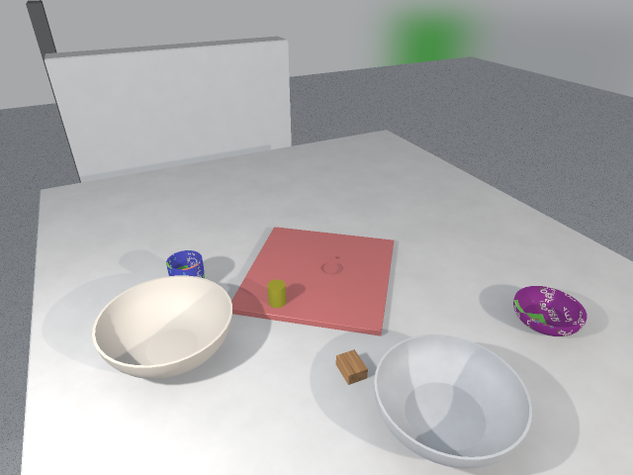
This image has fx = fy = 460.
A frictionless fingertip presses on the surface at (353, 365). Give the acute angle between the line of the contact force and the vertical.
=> roughly 0 degrees
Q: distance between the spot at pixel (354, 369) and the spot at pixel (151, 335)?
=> roughly 0.247 m
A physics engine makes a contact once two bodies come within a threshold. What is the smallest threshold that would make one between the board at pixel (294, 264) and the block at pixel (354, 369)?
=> roughly 0.043 m
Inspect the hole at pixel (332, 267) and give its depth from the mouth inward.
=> roughly 0.004 m
